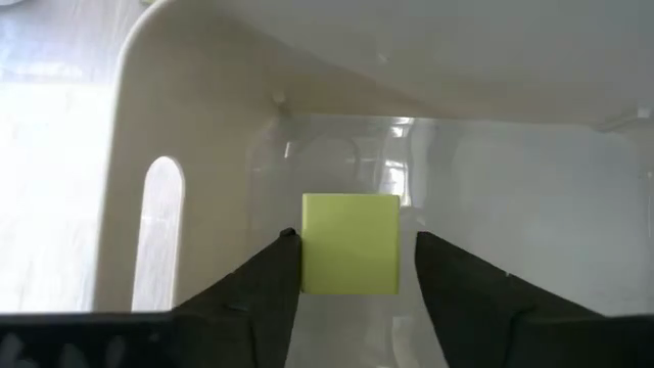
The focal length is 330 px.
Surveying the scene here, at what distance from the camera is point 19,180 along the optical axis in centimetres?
16.1

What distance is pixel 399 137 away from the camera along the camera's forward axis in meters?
0.15

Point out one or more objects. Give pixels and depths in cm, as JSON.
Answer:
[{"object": "yellow-green block", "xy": [351, 243], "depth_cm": 10.0}]

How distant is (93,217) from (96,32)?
9.3 centimetres

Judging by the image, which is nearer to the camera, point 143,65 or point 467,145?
point 143,65

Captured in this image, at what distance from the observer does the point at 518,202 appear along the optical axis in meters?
0.15

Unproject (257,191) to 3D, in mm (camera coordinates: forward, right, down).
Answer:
(151, -33, 2)

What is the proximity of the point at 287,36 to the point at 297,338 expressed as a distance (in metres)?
0.12

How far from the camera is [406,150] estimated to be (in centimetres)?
15.0

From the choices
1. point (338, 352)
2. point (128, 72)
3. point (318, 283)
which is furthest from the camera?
point (338, 352)

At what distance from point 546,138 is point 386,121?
0.238 ft

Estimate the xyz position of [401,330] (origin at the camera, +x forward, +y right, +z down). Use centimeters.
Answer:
(14.4, 3.1, 6.3)

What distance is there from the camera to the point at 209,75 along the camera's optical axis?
100mm

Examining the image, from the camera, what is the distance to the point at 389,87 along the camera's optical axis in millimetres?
125

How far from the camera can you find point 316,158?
152 mm

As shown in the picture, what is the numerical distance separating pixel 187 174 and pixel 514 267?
0.14 metres

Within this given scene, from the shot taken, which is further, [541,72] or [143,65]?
[541,72]

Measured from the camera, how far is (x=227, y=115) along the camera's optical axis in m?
0.12
